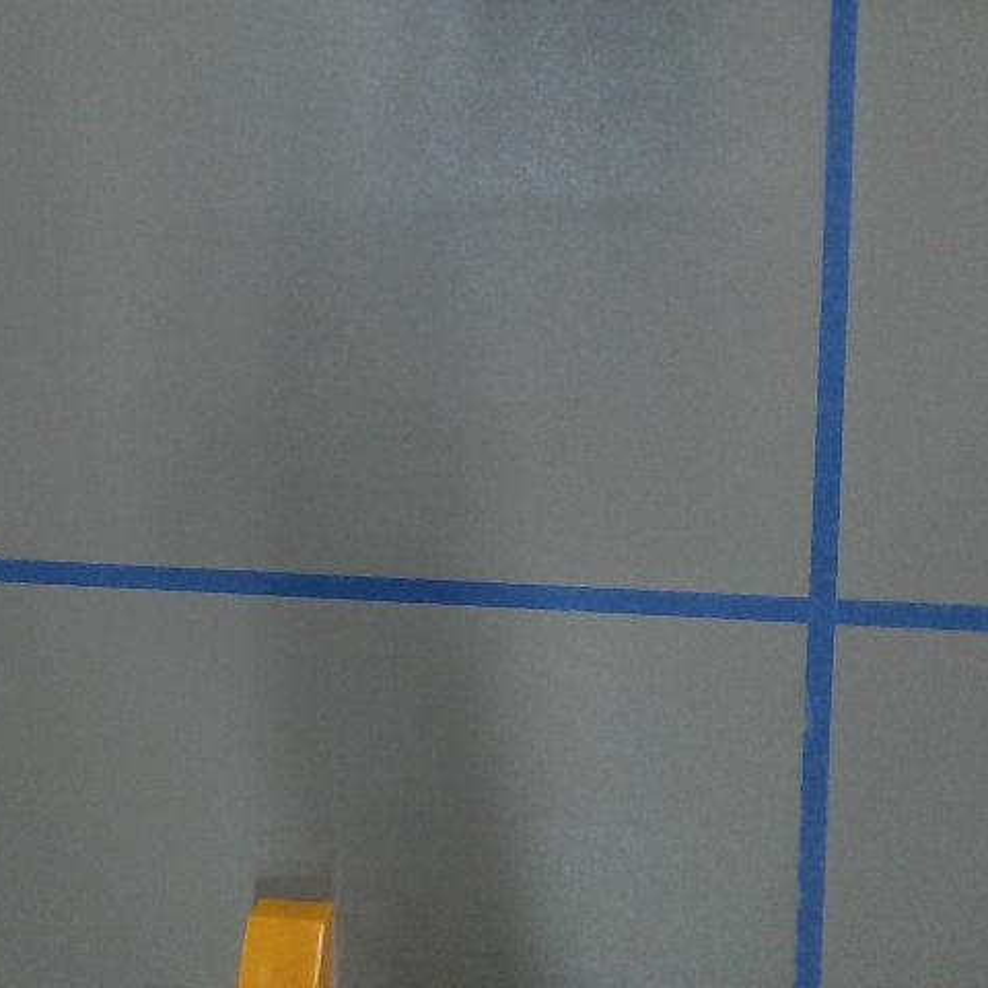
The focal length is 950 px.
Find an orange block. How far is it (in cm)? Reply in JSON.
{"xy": [287, 937], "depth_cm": 36.5}
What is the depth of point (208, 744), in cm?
39.5
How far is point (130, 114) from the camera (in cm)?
40.3
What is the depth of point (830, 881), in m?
0.365
